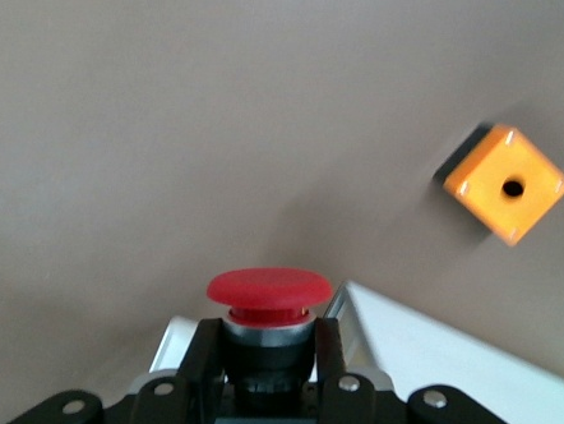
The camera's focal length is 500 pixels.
Held up at the same distance, which would hide a larger area of the wall behind it, the red button at (262, 296) or the orange box at (503, 179)?
The orange box
Would the gripper need to open less wide for the red button at (262, 296) than for the orange box at (503, 179)?
Yes
Which side edge of the image, left or right, would the orange box at (503, 179) reach first if pushed sideways along the shortest route out?
Right
